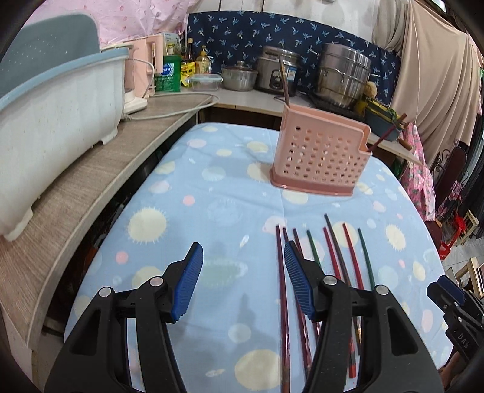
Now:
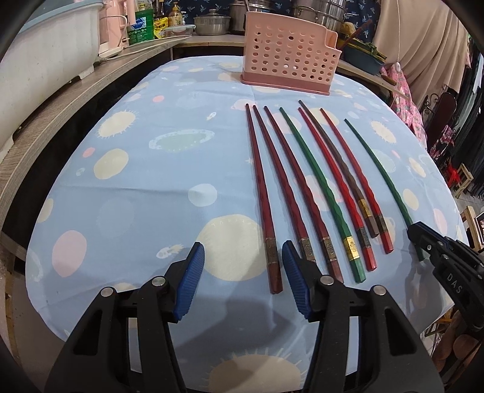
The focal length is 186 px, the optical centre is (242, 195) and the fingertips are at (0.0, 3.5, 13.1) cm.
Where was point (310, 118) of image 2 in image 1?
[333, 241]
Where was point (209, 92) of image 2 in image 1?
[240, 201]
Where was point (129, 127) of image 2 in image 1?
[161, 236]
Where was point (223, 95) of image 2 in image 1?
[254, 207]
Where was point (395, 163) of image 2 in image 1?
[399, 276]
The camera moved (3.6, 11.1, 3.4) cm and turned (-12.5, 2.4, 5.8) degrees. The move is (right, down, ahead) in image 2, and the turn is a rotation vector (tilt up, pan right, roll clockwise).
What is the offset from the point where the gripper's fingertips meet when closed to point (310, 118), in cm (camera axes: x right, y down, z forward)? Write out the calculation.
Same point in image 1: (333, 241)
Lens distortion: too large to triangulate
Estimated depth: about 24.3 cm
Right of the camera: about 10.0 cm
Down from the camera: about -11.4 cm
Offset = (right, down, depth) - fingertips = (10.0, -11.4, 24.3) - (0.0, 3.5, 13.1) = (10.0, -14.9, 11.2) cm
Is that point where the fingertips would close? no
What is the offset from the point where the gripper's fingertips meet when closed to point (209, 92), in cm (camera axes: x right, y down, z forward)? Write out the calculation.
Same point in image 1: (240, 201)
Lens distortion: too large to triangulate
Estimated depth: about 26.8 cm
Right of the camera: about -5.5 cm
Down from the camera: about -16.9 cm
Offset = (right, down, depth) - fingertips = (-5.5, -16.9, 26.8) - (0.0, 3.5, 13.1) = (-5.5, -20.4, 13.7) cm
Is that point where the fingertips would close? no
